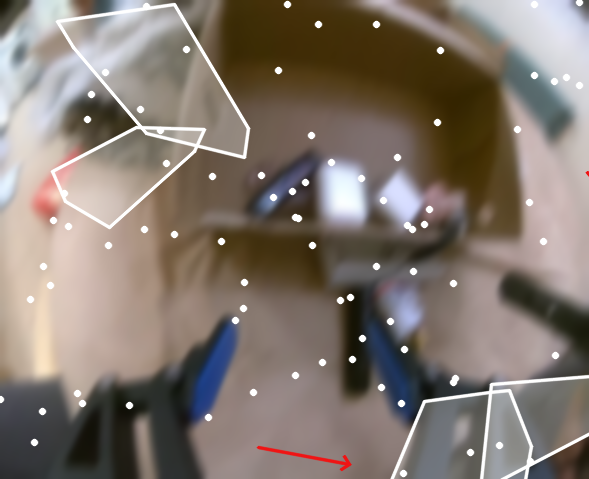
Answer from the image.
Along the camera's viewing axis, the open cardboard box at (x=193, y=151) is 0.131 m out.
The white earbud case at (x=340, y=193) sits 0.191 m from the camera.
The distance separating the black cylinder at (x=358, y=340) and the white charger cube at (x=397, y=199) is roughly 0.126 m.
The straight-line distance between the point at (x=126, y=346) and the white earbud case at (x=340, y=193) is 0.211 m.
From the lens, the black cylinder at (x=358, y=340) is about 0.173 m away.
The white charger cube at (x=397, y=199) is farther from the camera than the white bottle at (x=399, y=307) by 0.030 m.
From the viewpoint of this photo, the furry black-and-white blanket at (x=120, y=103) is 0.155 m away.
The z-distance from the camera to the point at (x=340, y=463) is 0.140 m.
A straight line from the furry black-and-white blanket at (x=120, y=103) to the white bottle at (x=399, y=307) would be 0.298 m long.
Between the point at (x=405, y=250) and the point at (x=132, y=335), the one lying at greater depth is the point at (x=405, y=250).
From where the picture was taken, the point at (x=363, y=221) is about 0.197 m away.
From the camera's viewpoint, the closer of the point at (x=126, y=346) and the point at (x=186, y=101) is the point at (x=186, y=101).
